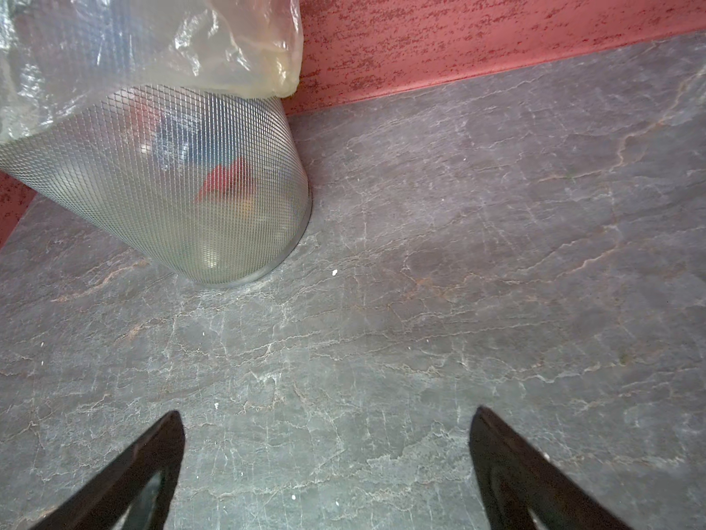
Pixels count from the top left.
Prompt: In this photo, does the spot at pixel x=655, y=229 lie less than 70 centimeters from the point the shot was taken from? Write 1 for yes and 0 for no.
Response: 1

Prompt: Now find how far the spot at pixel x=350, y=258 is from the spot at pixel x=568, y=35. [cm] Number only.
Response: 41.1

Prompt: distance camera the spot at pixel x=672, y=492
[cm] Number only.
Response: 22.7

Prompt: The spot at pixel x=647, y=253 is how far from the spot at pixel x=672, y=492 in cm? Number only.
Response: 17.4

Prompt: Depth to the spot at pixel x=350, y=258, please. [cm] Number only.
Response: 34.9

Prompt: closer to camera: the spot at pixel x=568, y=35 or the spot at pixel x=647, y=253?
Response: spot at pixel x=647, y=253

